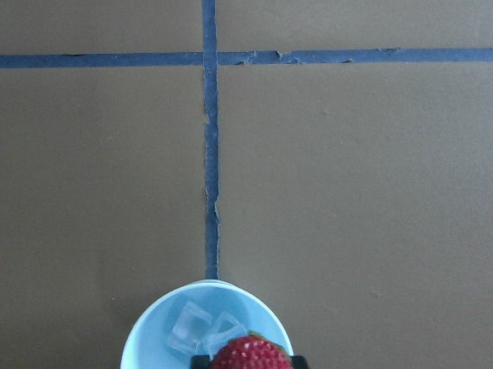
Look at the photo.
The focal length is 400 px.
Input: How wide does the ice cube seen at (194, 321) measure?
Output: Around 1.9 centimetres across.
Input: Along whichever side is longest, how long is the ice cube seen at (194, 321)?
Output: Best guess, 2.8 centimetres.
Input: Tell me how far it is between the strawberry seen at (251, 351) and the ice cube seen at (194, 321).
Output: 10.8 centimetres
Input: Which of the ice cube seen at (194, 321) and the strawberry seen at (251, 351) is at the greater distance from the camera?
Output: The ice cube, by depth.
